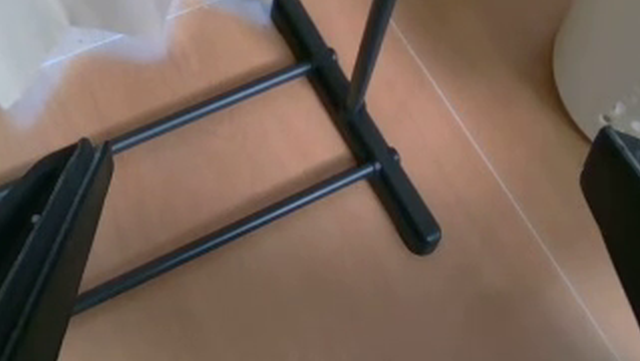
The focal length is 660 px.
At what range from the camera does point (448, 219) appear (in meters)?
0.82

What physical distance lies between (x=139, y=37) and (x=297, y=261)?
359 mm

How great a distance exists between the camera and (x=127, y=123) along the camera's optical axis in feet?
2.75

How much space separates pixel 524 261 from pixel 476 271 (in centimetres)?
6.3

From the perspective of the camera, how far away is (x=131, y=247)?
0.77 m

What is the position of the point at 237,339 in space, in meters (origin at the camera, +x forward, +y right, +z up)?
(0.740, -0.093, -0.181)

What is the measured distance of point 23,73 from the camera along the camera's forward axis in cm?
78.5

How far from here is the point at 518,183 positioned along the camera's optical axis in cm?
85.1

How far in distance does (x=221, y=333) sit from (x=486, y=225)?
350 millimetres

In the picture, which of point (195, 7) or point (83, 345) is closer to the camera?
point (83, 345)

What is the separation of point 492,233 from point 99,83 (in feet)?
1.78

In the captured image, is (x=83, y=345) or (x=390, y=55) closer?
(x=83, y=345)

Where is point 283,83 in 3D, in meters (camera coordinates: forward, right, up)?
(0.864, -0.048, 0.129)

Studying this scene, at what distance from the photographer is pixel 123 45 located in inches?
34.78

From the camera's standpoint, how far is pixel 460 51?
0.93 meters

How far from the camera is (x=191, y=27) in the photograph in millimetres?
908

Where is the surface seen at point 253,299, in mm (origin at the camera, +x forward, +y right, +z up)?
(760, -77, -138)

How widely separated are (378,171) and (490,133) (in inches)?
6.89

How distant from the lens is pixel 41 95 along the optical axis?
0.84 meters

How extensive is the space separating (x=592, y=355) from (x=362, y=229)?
0.30 meters
